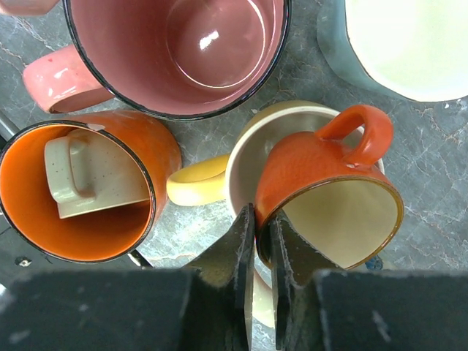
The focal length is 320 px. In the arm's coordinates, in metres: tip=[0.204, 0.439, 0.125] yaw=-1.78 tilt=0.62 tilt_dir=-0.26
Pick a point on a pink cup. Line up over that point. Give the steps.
Pink cup: pixel (180, 55)
Going straight down, the gripper lands at: (262, 192)
Error right in the image ≈ -0.057 m
Error up in the image ≈ 0.079 m
Image right, in the arm's axes = (cos(yaw), sin(yaw)) = (cos(-1.78), sin(-1.78)) = (-0.208, -0.978)
Image up, in the arm's axes = (-sin(yaw), cos(yaw)) = (0.978, -0.208)
Move = error right * image right + error up * image up = -0.057 * (-0.208, -0.978) + 0.079 * (0.978, -0.208) = (0.089, 0.039) m
Goal = tip + move = (0.204, 0.439) + (0.089, 0.039) = (0.293, 0.478) m
Distance to move = sqrt(0.089^2 + 0.039^2) = 0.097 m
Lined up already (within 0.02 m)? 0.097 >= 0.02, so no
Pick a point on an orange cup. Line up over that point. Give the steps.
Orange cup: pixel (93, 237)
Going straight down, the gripper lands at: (262, 192)
Error right in the image ≈ -0.111 m
Error up in the image ≈ -0.039 m
Image right, in the arm's axes = (cos(yaw), sin(yaw)) = (cos(-1.78), sin(-1.78)) = (-0.208, -0.978)
Image up, in the arm's axes = (-sin(yaw), cos(yaw)) = (0.978, -0.208)
Move = error right * image right + error up * image up = -0.111 * (-0.208, -0.978) + (-0.039) * (0.978, -0.208) = (-0.015, 0.117) m
Goal = tip + move = (0.204, 0.439) + (-0.015, 0.117) = (0.189, 0.556) m
Distance to move = sqrt((-0.015)^2 + 0.117^2) = 0.118 m
Lined up already (within 0.02 m)? 0.118 >= 0.02, so no
